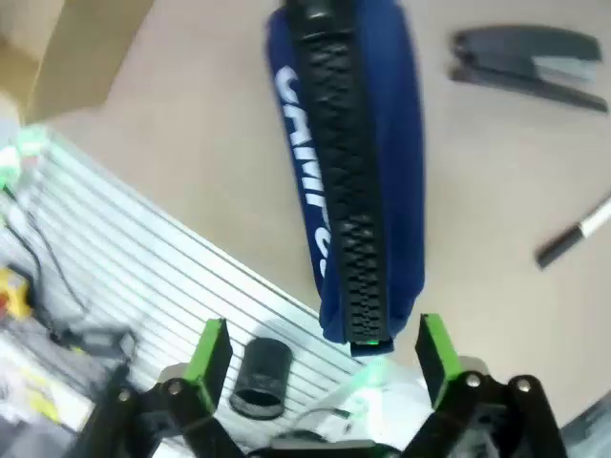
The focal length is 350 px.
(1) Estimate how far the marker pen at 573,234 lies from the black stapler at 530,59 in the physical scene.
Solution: 5.9 inches.
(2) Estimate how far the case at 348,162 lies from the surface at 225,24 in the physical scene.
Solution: 5.4 inches.
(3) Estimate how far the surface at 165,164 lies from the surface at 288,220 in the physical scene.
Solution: 4.0 inches.
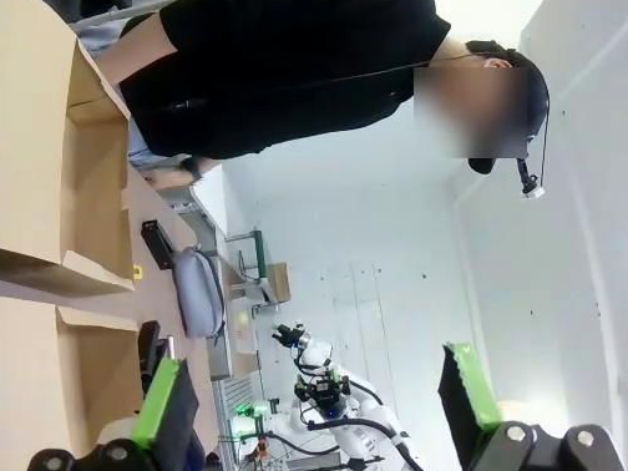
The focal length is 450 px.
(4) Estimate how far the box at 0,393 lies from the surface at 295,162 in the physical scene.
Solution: 130.8 inches.
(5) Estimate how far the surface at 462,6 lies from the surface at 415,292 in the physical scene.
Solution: 89.1 inches.
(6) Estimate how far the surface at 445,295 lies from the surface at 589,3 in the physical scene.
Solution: 99.7 inches.
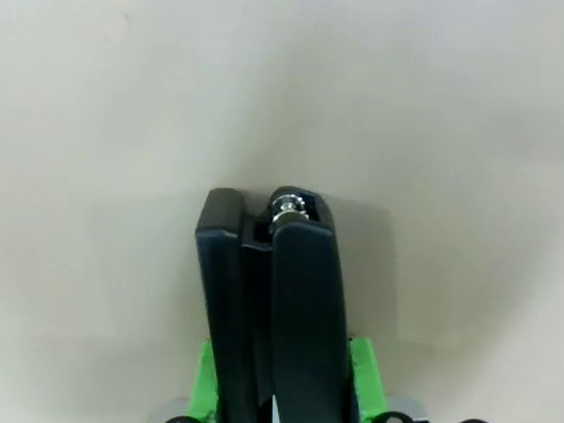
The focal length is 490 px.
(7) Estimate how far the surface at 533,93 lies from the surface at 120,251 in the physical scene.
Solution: 5.2 inches.
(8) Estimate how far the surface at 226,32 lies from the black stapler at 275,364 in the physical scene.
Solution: 3.4 inches.
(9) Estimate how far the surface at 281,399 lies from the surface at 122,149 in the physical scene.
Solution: 3.2 inches.
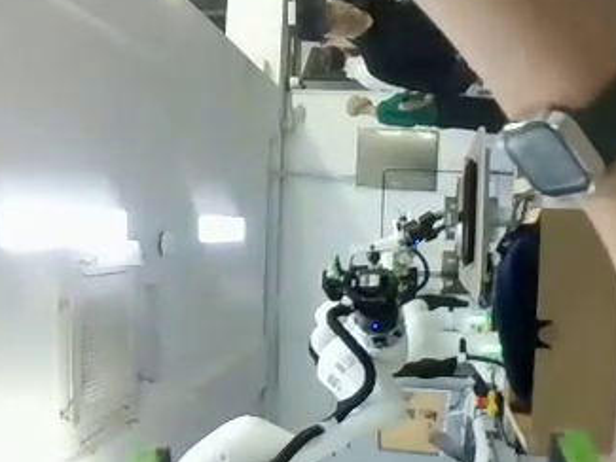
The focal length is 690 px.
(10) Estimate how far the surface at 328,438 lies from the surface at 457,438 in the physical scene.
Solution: 81.2 inches.
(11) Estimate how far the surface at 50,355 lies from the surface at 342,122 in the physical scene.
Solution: 136.2 inches.
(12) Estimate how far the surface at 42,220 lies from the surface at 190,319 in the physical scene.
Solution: 64.8 inches.
